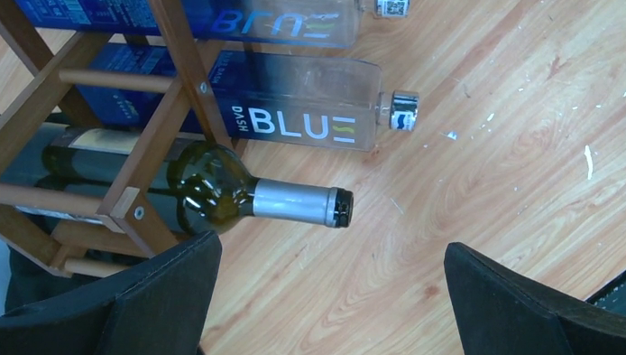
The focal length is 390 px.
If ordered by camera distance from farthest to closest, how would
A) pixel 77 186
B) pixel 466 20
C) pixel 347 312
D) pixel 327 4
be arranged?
pixel 347 312
pixel 466 20
pixel 77 186
pixel 327 4

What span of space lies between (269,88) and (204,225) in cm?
12.6

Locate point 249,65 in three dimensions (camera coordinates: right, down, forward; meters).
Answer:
(-0.056, -0.098, 0.351)

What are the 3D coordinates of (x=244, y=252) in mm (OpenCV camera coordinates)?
(-81, 90, 468)

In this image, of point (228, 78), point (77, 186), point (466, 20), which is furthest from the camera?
point (466, 20)

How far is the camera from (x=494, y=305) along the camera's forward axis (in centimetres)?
9.8

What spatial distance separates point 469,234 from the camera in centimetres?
40.8

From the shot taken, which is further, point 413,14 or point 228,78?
point 413,14

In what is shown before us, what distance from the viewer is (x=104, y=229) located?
317mm

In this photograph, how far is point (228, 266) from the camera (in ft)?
1.560

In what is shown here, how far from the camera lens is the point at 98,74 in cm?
29.3

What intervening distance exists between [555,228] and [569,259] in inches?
1.49

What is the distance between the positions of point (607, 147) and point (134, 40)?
18.60 inches

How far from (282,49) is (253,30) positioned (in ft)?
0.472

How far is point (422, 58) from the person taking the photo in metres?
0.396

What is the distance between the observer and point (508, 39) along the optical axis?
376 mm

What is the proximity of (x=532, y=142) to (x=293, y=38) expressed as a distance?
0.866 feet

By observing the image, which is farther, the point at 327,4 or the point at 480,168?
the point at 480,168

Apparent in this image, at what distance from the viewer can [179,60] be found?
25.7cm

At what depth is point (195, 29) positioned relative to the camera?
0.291 m

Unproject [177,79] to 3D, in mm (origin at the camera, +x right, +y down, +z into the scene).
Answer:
(-93, -66, 274)

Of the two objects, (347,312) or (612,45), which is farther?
(347,312)

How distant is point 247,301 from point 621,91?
0.459 meters
